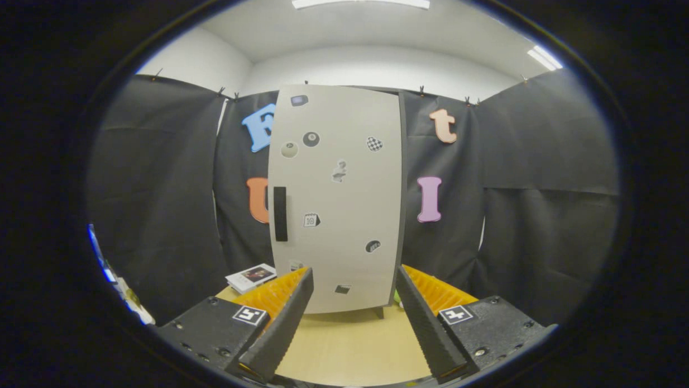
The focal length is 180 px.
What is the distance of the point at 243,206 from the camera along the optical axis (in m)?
0.959

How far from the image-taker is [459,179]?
3.281 feet

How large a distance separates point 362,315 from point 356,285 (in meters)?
0.341

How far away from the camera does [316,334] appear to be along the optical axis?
0.472 meters

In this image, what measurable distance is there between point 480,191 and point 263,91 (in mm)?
1751

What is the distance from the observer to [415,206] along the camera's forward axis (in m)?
1.017

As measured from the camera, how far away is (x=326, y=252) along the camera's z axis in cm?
41.8

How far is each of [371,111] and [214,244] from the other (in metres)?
1.167

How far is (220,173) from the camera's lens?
0.946 metres

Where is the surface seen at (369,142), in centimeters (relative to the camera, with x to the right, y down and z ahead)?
(5.9, -14.2, 42.2)

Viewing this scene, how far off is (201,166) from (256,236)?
1.969 feet

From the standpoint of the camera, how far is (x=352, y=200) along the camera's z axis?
0.422 m

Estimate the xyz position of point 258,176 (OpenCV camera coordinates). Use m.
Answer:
(-0.490, -0.116, 0.959)

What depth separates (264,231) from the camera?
0.945 meters

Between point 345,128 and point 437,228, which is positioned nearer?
point 345,128

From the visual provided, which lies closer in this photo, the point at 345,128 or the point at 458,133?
the point at 345,128

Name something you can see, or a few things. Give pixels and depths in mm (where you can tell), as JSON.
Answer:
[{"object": "cabinet", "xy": [336, 197], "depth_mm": 415}, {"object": "bench", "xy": [351, 342]}, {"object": "booklet", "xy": [251, 277], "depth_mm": 710}, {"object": "dark handle", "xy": [280, 213]}]

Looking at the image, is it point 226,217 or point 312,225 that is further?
point 226,217
